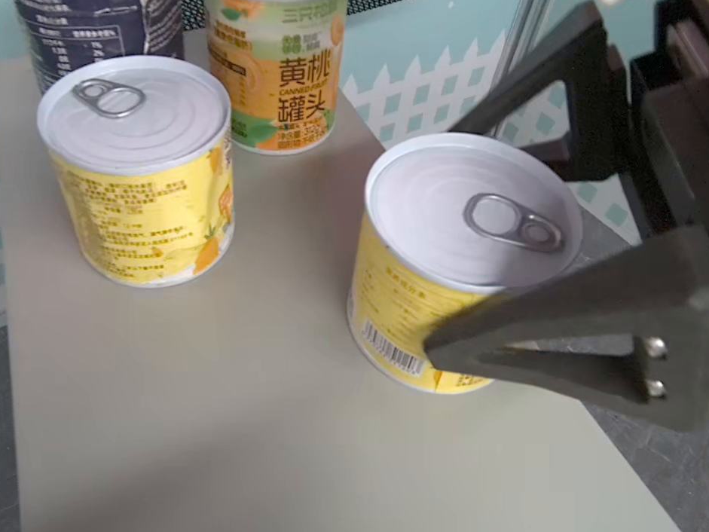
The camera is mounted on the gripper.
- camera-to-spot at (0, 512) distance (centimetres): 44.9
- camera-to-spot at (597, 457) distance (centimetres): 19.9
- camera-to-spot at (605, 501) distance (centimetres): 18.9
- camera-to-spot at (270, 31) distance (centimetres): 24.1
- camera-to-spot at (291, 407) distance (centimetres): 19.3
- camera-to-spot at (241, 203) distance (centimetres): 26.2
- the spot at (554, 267) depth value (centimetres): 17.4
- real distance the spot at (554, 267) to the spot at (270, 31) (centimetres): 16.1
